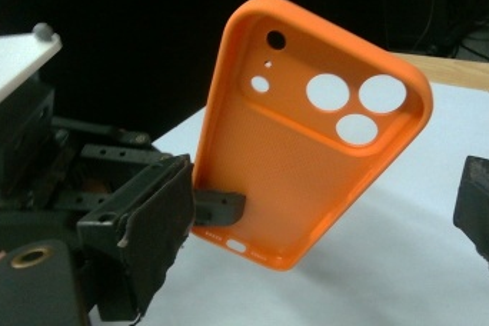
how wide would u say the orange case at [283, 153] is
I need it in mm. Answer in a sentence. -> The orange case at [283, 153] is roughly 76 mm across.
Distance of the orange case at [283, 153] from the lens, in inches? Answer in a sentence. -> The camera is separated from the orange case at [283, 153] by 5.7 in.
